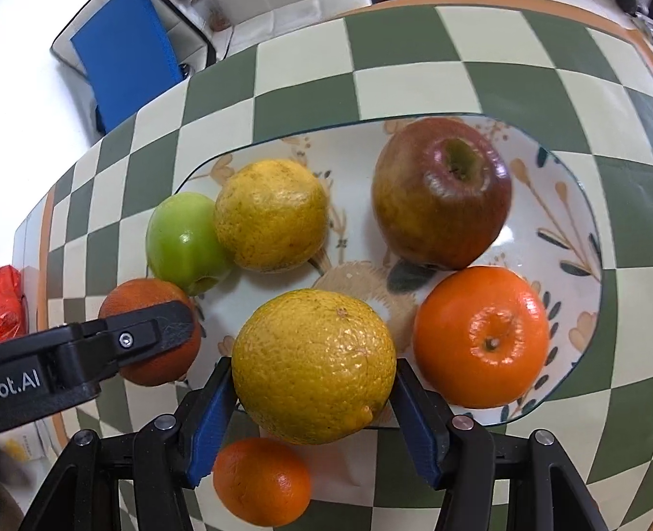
**Question:** Estimate the extra distance from the camera to the checkered tablecloth at (412, 45) compared with the small orange at (261, 483). (Unit: centimetres)
**Answer:** 4.2

**Question:** Estimate the extra distance from the camera to the spot at pixel (422, 296) compared with the yellow citrus at (313, 367). (Unit: centimetres)
**Answer:** 6.4

**Question:** Estimate the extra distance from the camera to the spot at pixel (537, 179) compared with the spot at pixel (452, 379). (Unit: centimetres)
**Answer:** 2.3

**Question:** Estimate the extra distance from the camera to the spot at pixel (365, 491) compared with the spot at pixel (321, 417). (Unit: centimetres)
**Answer:** 6.6

**Question:** What's the camera's distance to the spot at pixel (477, 75)? (Unit: centimetres)
**Answer:** 15.2

